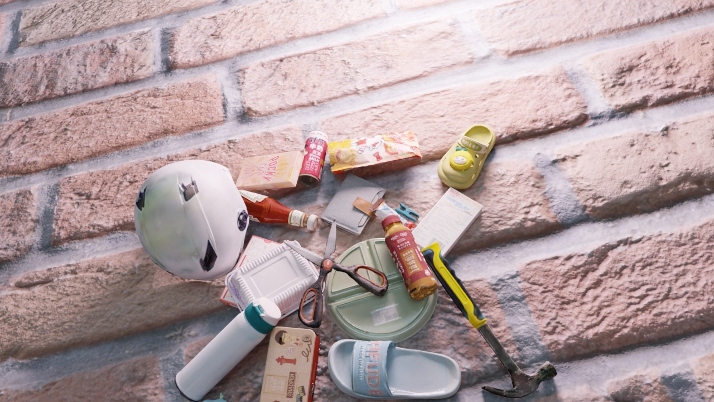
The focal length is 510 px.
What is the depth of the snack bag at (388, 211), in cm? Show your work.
Opposite edges: (374, 203), (412, 229)
True size across the view ~ 9.8 cm
Size in the image = sqrt((412 - 374)**2 + (229 - 203)**2) = 46 px
Distance from the camera = focal length * true size / size in the image = 510 * 9.8 / 46 = 108.7 cm
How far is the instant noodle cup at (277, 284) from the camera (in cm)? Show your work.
Opposite edges: (237, 307), (313, 263)
True size across the view ~ 17.4 cm
Size in the image = sqrt((313 - 237)**2 + (307 - 263)**2) = 88 px
Distance from the camera = focal length * true size / size in the image = 510 * 17.4 / 88 = 100.8 cm
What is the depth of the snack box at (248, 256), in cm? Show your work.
Opposite edges: (267, 239), (223, 303)
True size across the view ~ 16.3 cm
Size in the image = sqrt((267 - 223)**2 + (303 - 239)**2) = 78 px
Distance from the camera = focal length * true size / size in the image = 510 * 16.3 / 78 = 106.6 cm
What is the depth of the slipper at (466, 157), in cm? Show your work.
Opposite edges: (486, 125), (447, 186)
True size across the view ~ 16.2 cm
Size in the image = sqrt((486 - 447)**2 + (186 - 125)**2) = 72 px
Distance from the camera = focal length * true size / size in the image = 510 * 16.2 / 72 = 114.8 cm
